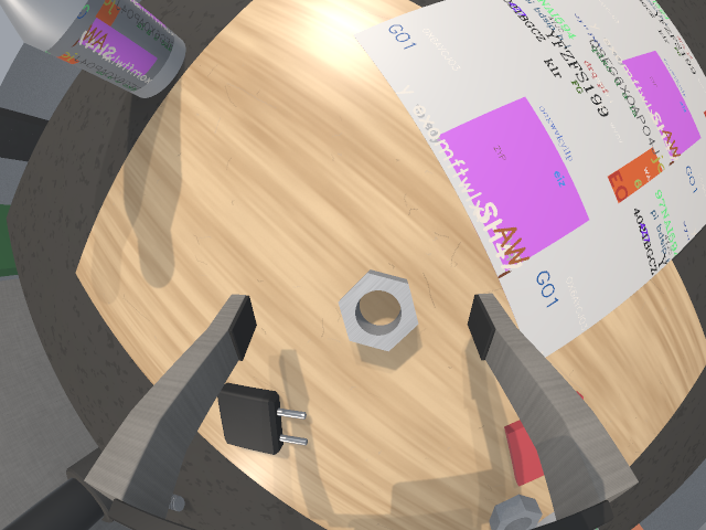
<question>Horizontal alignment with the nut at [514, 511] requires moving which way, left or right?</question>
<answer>The nut at [514, 511]? right.</answer>
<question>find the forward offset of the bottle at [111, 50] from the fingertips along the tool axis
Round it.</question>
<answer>About 5 centimetres, forward only.</answer>
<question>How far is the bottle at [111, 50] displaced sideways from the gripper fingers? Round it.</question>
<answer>Estimate: 14 centimetres left.</answer>
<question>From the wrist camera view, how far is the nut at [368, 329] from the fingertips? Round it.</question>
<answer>Close to 2 centimetres.</answer>
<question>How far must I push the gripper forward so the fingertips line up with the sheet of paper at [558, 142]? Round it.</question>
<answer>5 centimetres along the approach axis.</answer>
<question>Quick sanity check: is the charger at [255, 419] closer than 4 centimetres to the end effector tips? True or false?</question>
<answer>False</answer>
